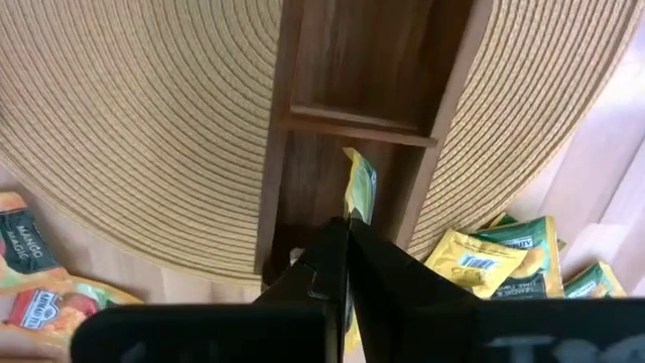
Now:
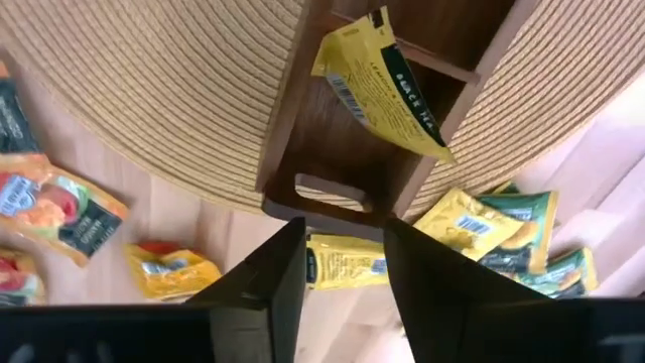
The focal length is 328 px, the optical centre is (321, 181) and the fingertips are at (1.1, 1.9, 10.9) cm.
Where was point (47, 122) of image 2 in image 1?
[62, 237]
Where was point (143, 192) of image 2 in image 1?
[156, 284]
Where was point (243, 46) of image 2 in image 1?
[226, 143]
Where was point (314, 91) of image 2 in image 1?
[295, 169]
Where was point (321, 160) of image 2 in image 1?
[314, 231]
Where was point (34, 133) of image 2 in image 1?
[52, 250]
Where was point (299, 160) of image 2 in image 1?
[291, 233]
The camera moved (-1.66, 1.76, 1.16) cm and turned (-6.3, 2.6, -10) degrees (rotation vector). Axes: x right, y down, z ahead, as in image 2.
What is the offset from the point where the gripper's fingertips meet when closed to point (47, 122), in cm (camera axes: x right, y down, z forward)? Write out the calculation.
Same point in image 1: (62, 237)
Lens distortion: small
Corrected for the turn = (62, 237) rotated by (6.3, -2.6, 10) degrees = (36, 154)
Disparity in y = 154 - 122 = 32 px
Pixels from centre = 154 - 181 = -27 px
Depth = (focal length * move down - pixels from centre * move ahead) / disparity = (328 * 1.76 - (-27) * 1.16) / 32 = (577.28 - (-31.32)) / 32 = 608.6 / 32 = 19.0 cm
Right of the camera: about -16.1 cm
Down from the camera: about -3.4 cm
From the fingertips = (right, down, depth) - fingertips = (-16.1, -3.4, 19.0) - (1.1, 1.9, 10.9) = (-17.2, -5.3, 8.1) cm
If I closed now, would that point be between the fingertips? no
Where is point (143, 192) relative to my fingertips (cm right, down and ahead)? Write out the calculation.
Same point in image 1: (156, 284)
Lens distortion: small
Corrected for the turn = (156, 284) rotated by (6.3, -2.6, 10) degrees = (129, 217)
Disparity in y = 217 - 192 = 25 px
Pixels from centre = 217 - 181 = 36 px
Depth = (focal length * move down - pixels from centre * move ahead) / disparity = (328 * 1.76 - 36 * 1.16) / 25 = (577.28 - 41.76) / 25 = 535.52 / 25 = 21.4 cm
Right of the camera = (x - centre x) * depth / focal length = (143 - 321) * 21.4 / 328 = -11.6 cm
Down from the camera = (y - centre y) * depth / focal length = (192 - 181) * 21.4 / 328 = 0.7 cm
From the fingertips = (right, down, depth) - fingertips = (-11.6, 0.7, 21.4) - (1.1, 1.9, 10.9) = (-12.7, -1.2, 10.5) cm
If I closed now, would that point be between the fingertips? no
